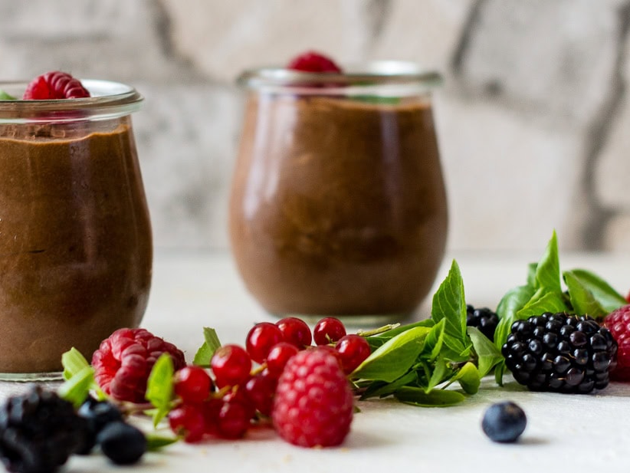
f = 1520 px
> What's nearer the camera in this picture, the spot at pixel column 362, row 181 or the blackberry seen at column 560, row 353?
The blackberry seen at column 560, row 353.
> camera to the raspberry on top of mousse seen at column 55, row 87 distance pls
I need it in millimeters.
440 millimetres.
> Camera-to-glass jar rim seen at column 25, row 110 range, in millimeters?
427 millimetres.
> Tell me the distance from the viewpoint to the chocolate dessert in jar seen at column 25, row 224. I need it in millimeters.
431 millimetres.
> From where this photo was taken, how far away is the spot at pixel column 587, row 359, in millimeters?
427 millimetres.
> How far does the spot at pixel column 40, row 213 lie from the point of view of this shot, in millimeters?
431 millimetres.
> Find the distance between the spot at pixel column 110, row 257 and the camera. I need it in millimeters.
444 millimetres.
